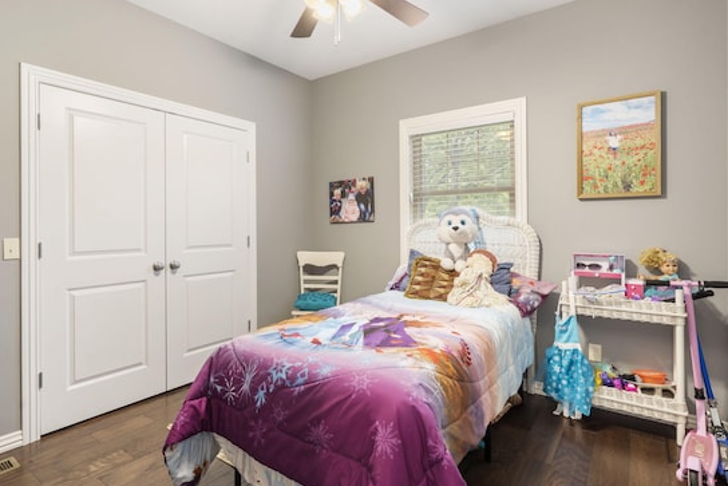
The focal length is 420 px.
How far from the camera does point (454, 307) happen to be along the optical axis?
8.50 ft

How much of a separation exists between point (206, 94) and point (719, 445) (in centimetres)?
380

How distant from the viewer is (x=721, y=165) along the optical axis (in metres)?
2.55

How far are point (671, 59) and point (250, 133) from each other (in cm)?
306

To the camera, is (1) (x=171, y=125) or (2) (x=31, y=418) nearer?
(2) (x=31, y=418)

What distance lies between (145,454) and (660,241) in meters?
3.28

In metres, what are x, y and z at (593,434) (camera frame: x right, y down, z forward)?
(1.31, 1.10, 2.51)

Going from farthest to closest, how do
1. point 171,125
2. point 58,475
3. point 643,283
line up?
point 171,125 > point 643,283 > point 58,475

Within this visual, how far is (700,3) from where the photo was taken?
2575 mm

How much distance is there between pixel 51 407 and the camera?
2.40 m

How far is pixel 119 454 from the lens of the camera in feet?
7.23

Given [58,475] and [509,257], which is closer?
[58,475]

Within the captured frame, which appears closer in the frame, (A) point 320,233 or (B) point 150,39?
(B) point 150,39

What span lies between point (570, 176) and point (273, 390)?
8.20 feet

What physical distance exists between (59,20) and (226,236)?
1802 millimetres

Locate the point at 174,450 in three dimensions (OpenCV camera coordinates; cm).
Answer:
(-80, 87, 174)

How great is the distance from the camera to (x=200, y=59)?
318cm

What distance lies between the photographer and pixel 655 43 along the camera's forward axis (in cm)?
271

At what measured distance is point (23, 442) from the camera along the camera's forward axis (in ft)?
7.45

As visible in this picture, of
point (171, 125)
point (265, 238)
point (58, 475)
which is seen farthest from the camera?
point (265, 238)

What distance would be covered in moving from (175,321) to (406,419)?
2.32 m

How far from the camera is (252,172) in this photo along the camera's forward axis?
3.65 meters

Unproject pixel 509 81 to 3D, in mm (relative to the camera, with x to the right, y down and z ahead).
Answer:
(1095, -1233, 3209)
